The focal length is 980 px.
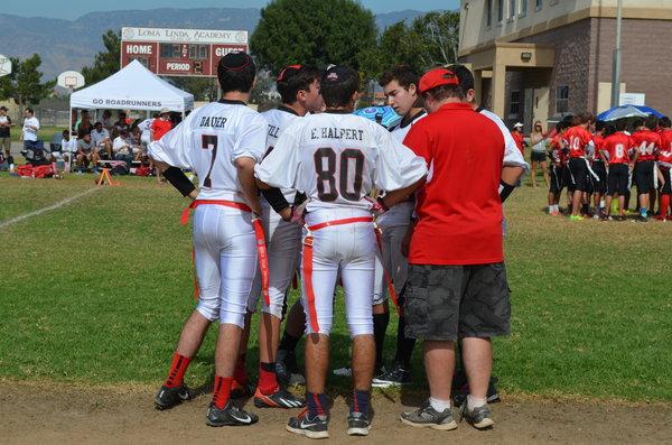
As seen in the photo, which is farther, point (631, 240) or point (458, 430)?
point (631, 240)

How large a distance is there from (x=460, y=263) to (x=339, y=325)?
3128 millimetres

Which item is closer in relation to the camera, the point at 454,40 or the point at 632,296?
the point at 632,296

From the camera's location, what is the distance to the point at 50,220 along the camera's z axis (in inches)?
650

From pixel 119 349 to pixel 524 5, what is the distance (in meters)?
40.6

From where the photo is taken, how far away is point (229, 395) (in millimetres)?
5852

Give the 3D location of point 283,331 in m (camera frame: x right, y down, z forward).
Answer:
(-0.40, 0.84, 7.55)

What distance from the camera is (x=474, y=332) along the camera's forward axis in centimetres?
595

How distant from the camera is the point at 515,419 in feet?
19.8

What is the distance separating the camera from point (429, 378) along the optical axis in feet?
19.3

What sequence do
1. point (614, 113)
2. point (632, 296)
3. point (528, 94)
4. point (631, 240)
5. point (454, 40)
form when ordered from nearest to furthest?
point (632, 296) → point (631, 240) → point (614, 113) → point (528, 94) → point (454, 40)

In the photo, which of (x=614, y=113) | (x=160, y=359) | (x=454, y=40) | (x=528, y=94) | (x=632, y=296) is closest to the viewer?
(x=160, y=359)

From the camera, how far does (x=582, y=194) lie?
1958 cm

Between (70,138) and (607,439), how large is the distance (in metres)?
26.1

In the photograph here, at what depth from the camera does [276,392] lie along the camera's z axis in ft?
20.7

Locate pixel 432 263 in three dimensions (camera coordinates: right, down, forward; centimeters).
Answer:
(57, 24, 575)

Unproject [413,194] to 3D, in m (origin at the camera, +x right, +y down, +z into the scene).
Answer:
(0.51, -0.18, 6.40)

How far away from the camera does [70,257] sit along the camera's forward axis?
12.3m

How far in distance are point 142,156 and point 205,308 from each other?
24714 mm

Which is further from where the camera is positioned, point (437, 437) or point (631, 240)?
point (631, 240)

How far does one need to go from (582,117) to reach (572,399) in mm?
13540

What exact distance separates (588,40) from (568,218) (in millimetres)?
18370

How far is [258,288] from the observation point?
6.34 metres
